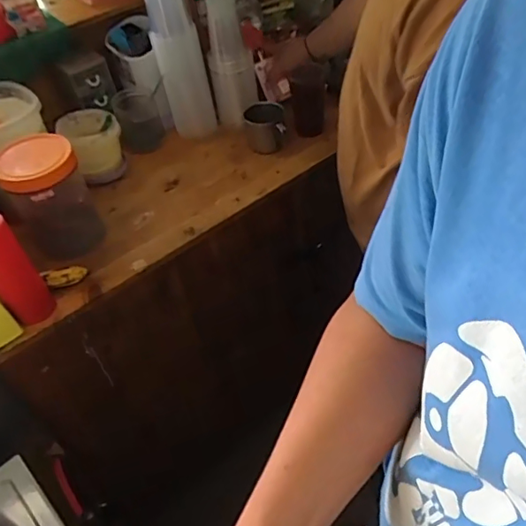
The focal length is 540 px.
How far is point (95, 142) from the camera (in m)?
1.04
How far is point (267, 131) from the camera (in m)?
1.06
